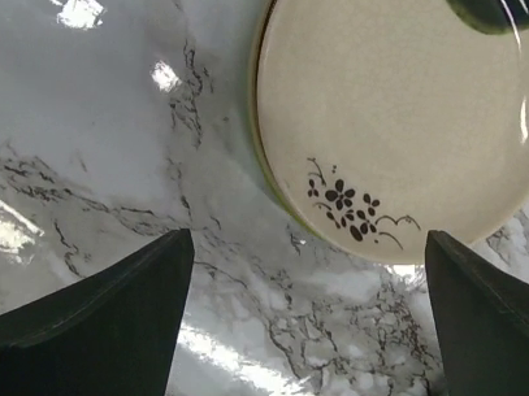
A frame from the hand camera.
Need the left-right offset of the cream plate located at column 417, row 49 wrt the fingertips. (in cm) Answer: 4.4 to the right
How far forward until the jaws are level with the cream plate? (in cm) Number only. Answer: 10.1
